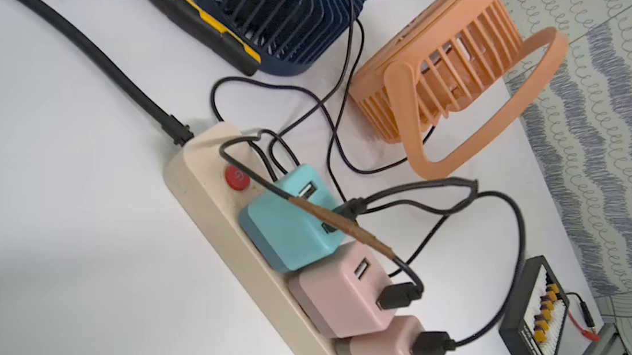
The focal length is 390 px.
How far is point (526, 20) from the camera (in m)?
0.625
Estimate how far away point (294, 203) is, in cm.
17.8
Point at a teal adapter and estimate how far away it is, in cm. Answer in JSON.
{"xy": [293, 239], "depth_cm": 19.2}
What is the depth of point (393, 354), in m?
0.197
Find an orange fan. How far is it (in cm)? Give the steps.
Pixel: (461, 45)
Endpoints: (412, 22), (508, 125)
Span in pixels = √((508 − 412)² + (125 − 22)²) = 141 px
Real span ≈ 9.6 cm
Distance from the camera = focal length × real span ÷ span in pixels = 390 × 9.6 ÷ 141 = 26.6 cm
